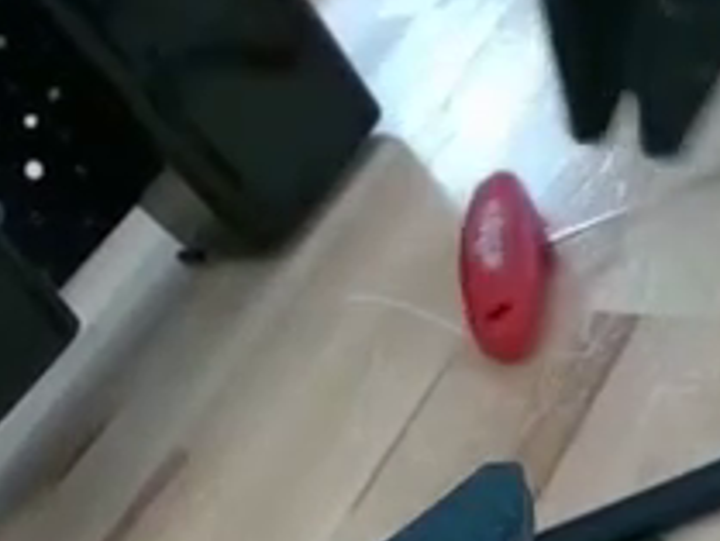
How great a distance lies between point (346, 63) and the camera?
0.443 meters

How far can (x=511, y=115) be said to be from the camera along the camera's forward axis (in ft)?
1.329

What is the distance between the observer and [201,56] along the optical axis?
15.70 inches

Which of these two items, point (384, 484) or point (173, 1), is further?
point (173, 1)

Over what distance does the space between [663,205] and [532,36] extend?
144mm

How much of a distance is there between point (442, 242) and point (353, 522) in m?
0.108

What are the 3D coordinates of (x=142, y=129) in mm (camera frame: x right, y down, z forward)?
(-69, -46, 396)

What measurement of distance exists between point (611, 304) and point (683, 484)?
0.255 feet

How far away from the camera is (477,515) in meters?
0.092

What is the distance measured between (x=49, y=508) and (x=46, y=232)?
0.377 feet

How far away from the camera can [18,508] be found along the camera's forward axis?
407 mm

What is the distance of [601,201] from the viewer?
1.102 ft

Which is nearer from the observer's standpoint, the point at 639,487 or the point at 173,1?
the point at 639,487

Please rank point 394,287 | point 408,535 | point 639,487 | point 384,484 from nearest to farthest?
point 408,535 < point 639,487 < point 384,484 < point 394,287

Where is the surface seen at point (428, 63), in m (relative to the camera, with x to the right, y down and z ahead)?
(0.031, -0.086, 0.476)

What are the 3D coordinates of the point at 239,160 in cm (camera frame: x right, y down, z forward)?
(-3.9, -3.8, 41.1)

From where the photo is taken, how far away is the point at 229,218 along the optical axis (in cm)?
42.1

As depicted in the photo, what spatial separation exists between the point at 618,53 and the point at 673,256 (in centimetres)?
6.1

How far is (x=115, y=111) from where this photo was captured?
1.298 feet

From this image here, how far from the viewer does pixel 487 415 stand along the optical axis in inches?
11.71

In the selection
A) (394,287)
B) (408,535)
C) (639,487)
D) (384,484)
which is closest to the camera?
(408,535)

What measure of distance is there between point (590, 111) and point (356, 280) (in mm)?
131
